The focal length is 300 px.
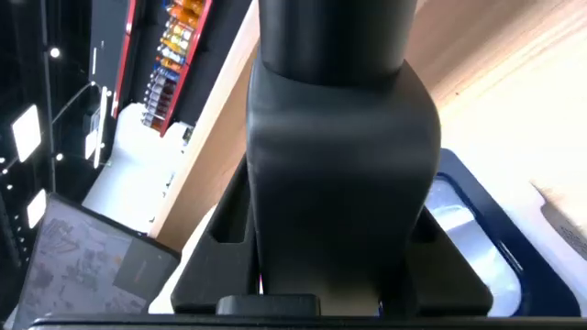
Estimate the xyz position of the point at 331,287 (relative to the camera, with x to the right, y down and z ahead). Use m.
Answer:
(0.011, 0.033, 0.082)

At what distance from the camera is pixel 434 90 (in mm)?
285

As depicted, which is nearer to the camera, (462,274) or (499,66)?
(462,274)

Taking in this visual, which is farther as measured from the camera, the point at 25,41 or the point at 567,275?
the point at 25,41

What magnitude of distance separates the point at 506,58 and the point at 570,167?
0.104 m

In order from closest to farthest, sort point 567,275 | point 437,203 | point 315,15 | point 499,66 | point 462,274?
1. point 315,15
2. point 462,274
3. point 567,275
4. point 437,203
5. point 499,66

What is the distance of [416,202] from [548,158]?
0.170 m

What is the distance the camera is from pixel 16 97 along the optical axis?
3489mm

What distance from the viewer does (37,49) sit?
11.326 feet

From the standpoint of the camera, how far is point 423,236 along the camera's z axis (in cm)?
8.8

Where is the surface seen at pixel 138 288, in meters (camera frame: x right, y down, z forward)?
(-0.351, 0.282, 0.686)

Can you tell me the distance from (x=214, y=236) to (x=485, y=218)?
0.355 ft

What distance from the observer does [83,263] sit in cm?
66.7

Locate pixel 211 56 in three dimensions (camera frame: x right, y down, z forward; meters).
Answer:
(-0.568, -0.767, 2.109)

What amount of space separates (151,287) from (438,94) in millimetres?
697

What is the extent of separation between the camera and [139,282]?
0.678 meters

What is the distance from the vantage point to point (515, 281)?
0.108 metres

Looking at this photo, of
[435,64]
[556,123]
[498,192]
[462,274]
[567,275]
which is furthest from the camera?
[435,64]

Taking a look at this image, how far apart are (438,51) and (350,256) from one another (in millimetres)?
294

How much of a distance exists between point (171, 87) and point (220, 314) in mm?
2382

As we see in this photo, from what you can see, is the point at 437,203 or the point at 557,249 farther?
the point at 437,203

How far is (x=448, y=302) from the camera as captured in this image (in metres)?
0.067

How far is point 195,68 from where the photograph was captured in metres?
2.173
